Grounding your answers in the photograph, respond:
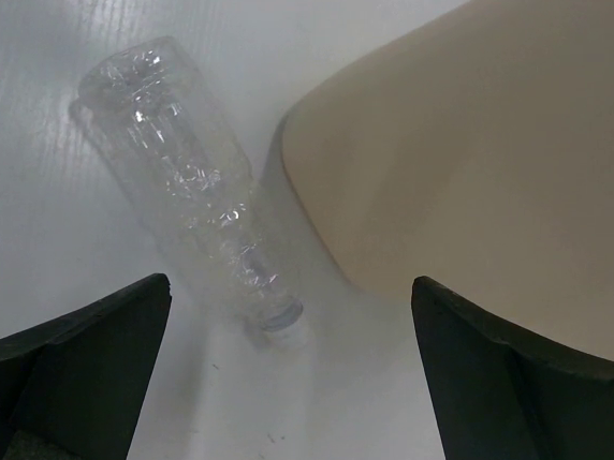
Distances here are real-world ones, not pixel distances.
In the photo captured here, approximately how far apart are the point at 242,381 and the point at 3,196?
0.194 meters

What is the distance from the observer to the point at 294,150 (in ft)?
0.959

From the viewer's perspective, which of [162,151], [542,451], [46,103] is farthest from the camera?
[162,151]

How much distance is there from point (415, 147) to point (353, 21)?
19.7 cm

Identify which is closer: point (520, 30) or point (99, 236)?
point (520, 30)

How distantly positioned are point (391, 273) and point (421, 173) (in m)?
0.096

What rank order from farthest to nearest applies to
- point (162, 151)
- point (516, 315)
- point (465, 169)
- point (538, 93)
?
point (162, 151), point (516, 315), point (465, 169), point (538, 93)

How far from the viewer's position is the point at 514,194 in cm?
17.3

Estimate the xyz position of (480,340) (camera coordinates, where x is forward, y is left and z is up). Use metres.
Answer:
(0.090, -0.037, -0.024)

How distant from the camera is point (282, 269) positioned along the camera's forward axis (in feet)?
1.058

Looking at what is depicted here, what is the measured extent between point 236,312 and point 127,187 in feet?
0.375

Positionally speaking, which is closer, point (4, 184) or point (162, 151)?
point (4, 184)

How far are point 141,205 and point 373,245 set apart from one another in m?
0.151

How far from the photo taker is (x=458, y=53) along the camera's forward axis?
17.6 cm

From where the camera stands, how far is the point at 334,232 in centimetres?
30.8

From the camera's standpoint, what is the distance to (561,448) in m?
0.063

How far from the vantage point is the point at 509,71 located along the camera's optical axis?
152 mm

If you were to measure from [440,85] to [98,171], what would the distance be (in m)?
0.196

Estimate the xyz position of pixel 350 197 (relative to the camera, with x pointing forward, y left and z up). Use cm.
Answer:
(26.6, -2.7, 2.0)

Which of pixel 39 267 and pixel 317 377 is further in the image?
pixel 317 377

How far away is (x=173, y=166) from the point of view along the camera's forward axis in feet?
0.894

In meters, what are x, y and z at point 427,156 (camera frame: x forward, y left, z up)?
(0.198, -0.057, 0.035)

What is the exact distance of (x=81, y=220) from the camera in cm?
24.6
